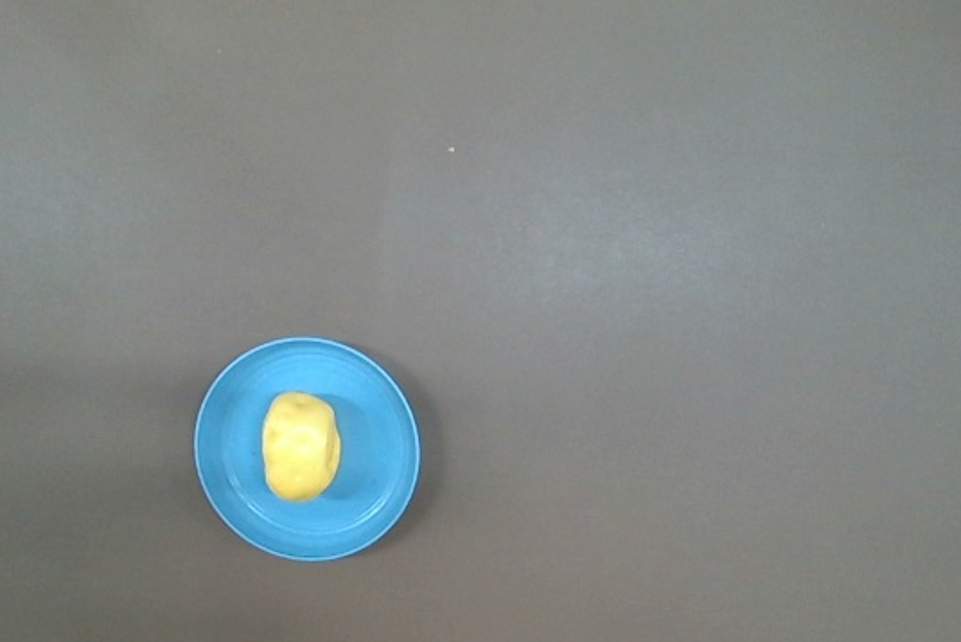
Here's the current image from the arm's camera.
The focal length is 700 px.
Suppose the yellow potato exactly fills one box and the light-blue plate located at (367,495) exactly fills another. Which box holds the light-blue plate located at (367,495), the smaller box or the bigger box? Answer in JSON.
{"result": "the bigger box"}
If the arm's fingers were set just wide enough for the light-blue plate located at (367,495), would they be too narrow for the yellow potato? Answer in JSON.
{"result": "no"}
